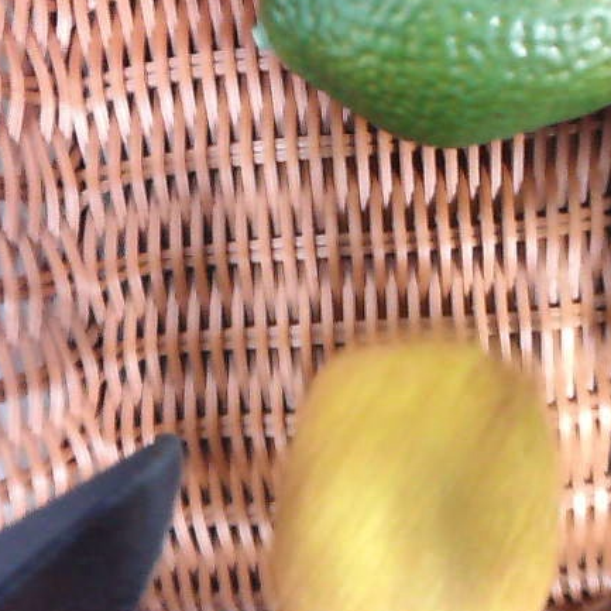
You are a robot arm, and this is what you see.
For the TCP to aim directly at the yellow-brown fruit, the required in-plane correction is 0.2 centimeters to the right and 0.2 centimeters down.
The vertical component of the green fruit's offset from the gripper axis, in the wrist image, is 7.3 centimeters up.
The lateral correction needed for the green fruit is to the right.
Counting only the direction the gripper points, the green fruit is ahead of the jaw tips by 1.0 centimeters.
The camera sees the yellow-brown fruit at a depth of 11.3 centimeters.
